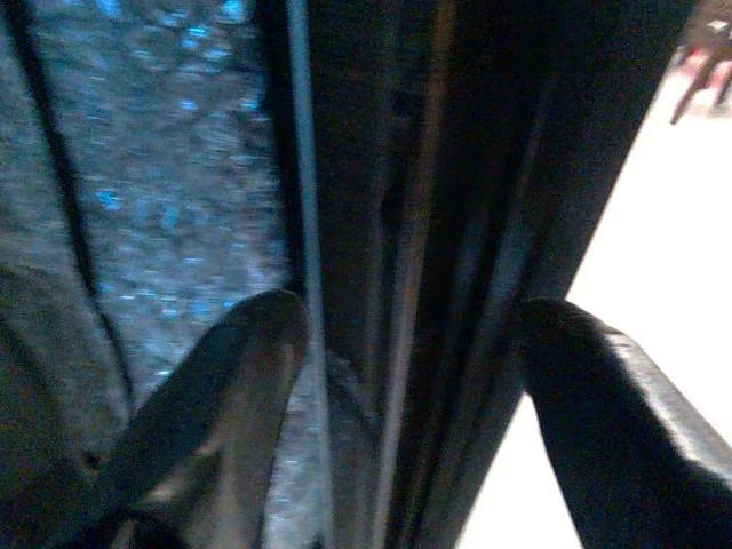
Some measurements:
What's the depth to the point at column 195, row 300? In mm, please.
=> The point at column 195, row 300 is at a depth of 124mm.
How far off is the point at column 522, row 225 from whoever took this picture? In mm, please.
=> In camera coordinates, the point at column 522, row 225 has a depth of 116mm.
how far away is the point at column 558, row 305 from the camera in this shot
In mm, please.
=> From the lens, the point at column 558, row 305 is about 89mm away.
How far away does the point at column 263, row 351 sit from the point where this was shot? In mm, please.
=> Relative to the camera, the point at column 263, row 351 sits at a depth of 76mm.
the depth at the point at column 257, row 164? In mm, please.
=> The distance from the camera to the point at column 257, row 164 is 101mm.
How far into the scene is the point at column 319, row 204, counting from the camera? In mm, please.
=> Measured from the camera, the point at column 319, row 204 is 108mm away.
